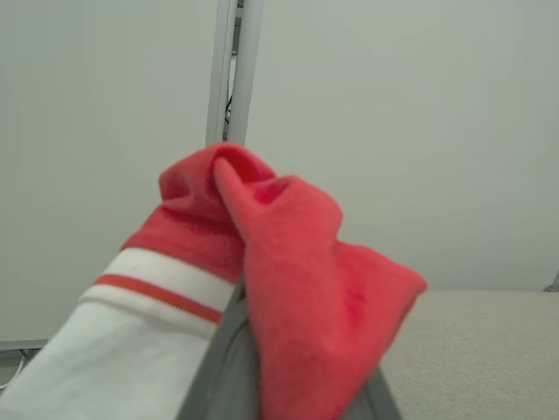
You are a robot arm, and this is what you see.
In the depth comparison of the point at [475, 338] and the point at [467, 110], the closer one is the point at [475, 338].
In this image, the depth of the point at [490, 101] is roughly 0.830 meters.
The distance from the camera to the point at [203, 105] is 0.685 meters.
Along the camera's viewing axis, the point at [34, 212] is 0.664 meters out.
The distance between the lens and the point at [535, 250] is 1.044 meters.
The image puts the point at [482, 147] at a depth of 0.868 meters.
